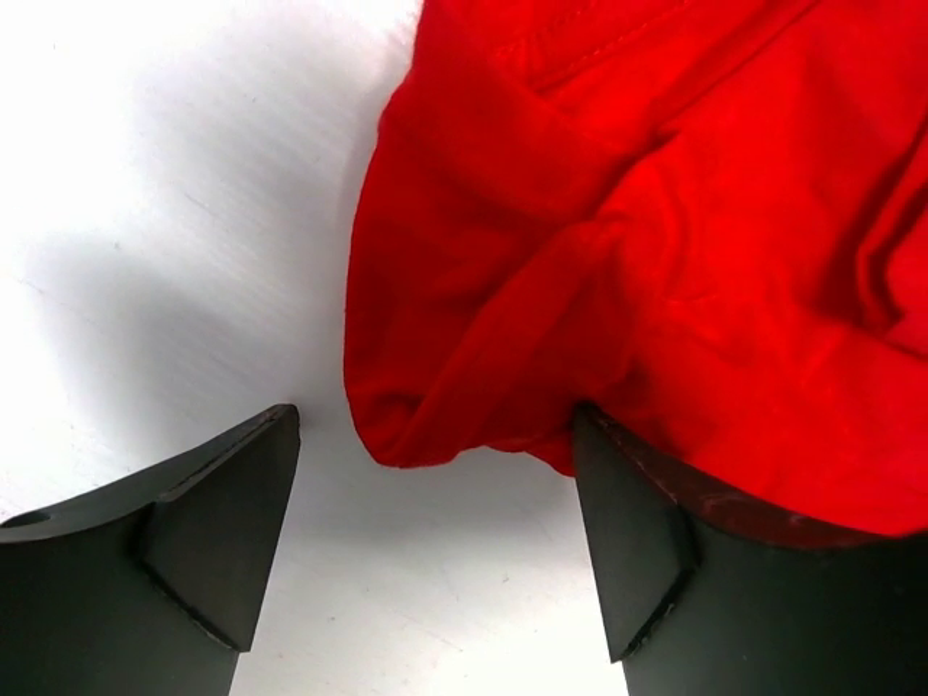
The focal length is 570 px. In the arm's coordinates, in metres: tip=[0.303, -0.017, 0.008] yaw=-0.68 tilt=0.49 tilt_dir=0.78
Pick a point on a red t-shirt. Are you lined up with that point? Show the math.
Red t-shirt: pixel (645, 209)
Where the gripper would land: (432, 417)
Offset right in the image ≈ 0.046 m
Offset up in the image ≈ 0.054 m
Image right, in the arm's axes = (cos(yaw), sin(yaw)) = (cos(-0.68), sin(-0.68)) = (0.778, -0.629)
Image up, in the arm's axes = (-sin(yaw), cos(yaw)) = (0.629, 0.778)
Move = offset right * image right + offset up * image up = 0.046 * (0.778, -0.629) + 0.054 * (0.629, 0.778) = (0.070, 0.013) m
Target = tip + move = (0.303, -0.017) + (0.070, 0.013) = (0.373, -0.004) m
Length of the move = sqrt(0.070^2 + 0.013^2) = 0.071 m
Lined up (within 0.02 m)? 0.071 >= 0.02, so no
